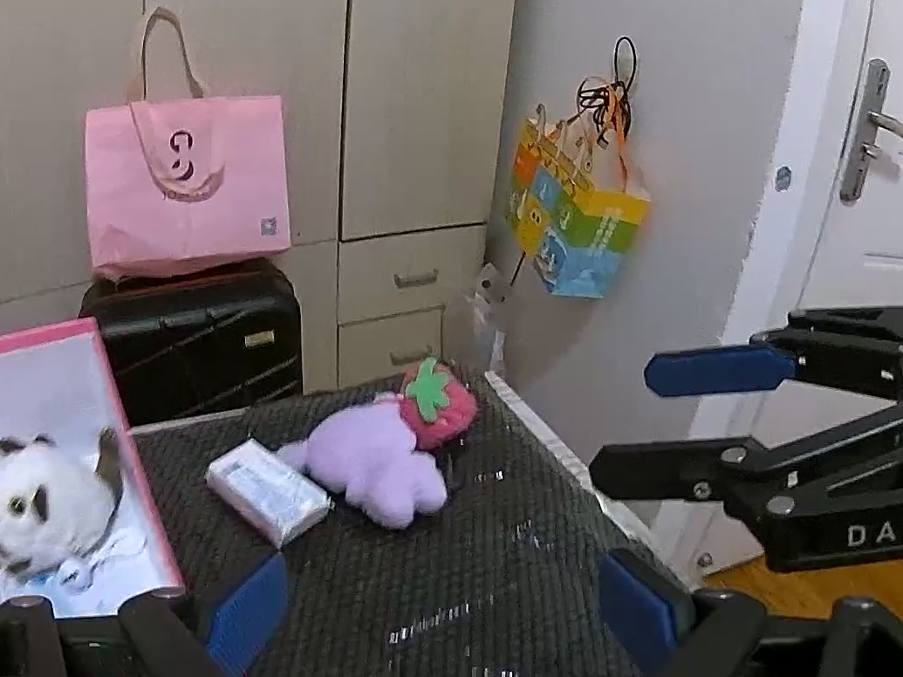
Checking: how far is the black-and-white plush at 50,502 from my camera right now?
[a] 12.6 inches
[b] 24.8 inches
[a] 12.6 inches

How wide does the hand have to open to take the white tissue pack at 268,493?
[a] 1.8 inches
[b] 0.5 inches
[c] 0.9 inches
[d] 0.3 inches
[a] 1.8 inches

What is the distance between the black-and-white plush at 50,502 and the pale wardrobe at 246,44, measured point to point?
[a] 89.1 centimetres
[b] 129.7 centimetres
[a] 89.1 centimetres

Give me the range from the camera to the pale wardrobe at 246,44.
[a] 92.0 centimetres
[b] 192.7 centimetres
[a] 92.0 centimetres

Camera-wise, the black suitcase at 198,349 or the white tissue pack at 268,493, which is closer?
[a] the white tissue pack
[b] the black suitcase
[a] the white tissue pack

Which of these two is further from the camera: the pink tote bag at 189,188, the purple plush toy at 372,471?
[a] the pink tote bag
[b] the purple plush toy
[a] the pink tote bag

